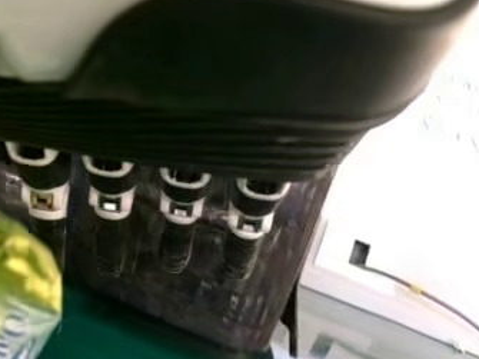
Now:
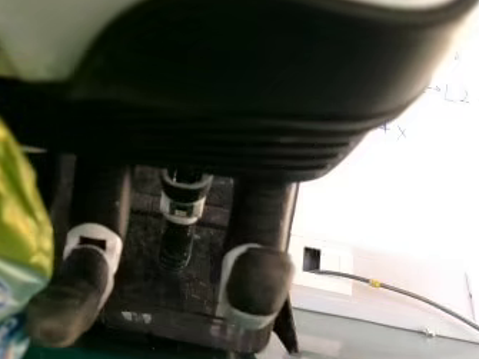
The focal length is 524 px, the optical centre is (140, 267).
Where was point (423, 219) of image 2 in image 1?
[477, 235]
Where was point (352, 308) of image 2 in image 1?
[390, 309]
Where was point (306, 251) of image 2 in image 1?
[356, 244]
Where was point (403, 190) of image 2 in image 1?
[463, 202]
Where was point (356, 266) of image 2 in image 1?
[400, 269]
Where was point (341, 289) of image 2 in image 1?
[383, 289]
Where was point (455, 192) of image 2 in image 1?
out of view
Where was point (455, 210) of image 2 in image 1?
out of view
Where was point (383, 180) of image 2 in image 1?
[445, 189]
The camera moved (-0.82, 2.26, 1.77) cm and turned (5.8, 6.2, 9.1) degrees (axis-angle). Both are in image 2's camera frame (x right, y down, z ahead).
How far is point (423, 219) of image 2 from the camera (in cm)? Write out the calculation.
Same point in image 1: (477, 235)
Lens distortion: too large to triangulate
Depth ≈ 72.1 cm
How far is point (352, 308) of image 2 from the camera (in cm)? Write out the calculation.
Same point in image 1: (390, 309)
Lens distortion: too large to triangulate
Depth ≈ 68.3 cm
